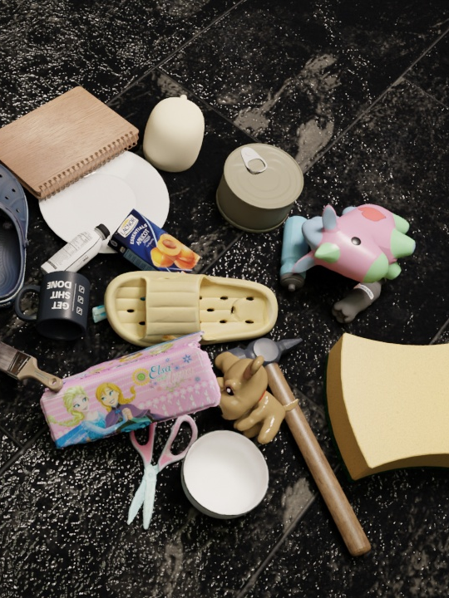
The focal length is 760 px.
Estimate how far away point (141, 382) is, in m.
0.985
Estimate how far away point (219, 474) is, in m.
0.971
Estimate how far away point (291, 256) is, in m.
1.179
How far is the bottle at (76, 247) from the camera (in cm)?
114.1
